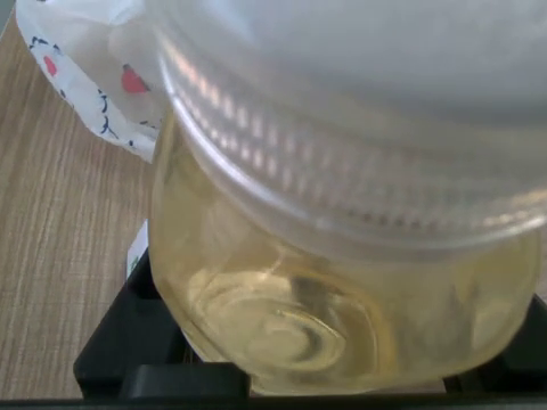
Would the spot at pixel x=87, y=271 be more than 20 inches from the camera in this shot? No.
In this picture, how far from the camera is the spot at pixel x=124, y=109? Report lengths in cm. Maybe 29.4 centimeters.
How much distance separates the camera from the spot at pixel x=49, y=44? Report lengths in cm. 22.6 centimeters from the camera.
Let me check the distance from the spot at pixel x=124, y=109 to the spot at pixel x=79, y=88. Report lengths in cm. 6.8 centimeters or so.
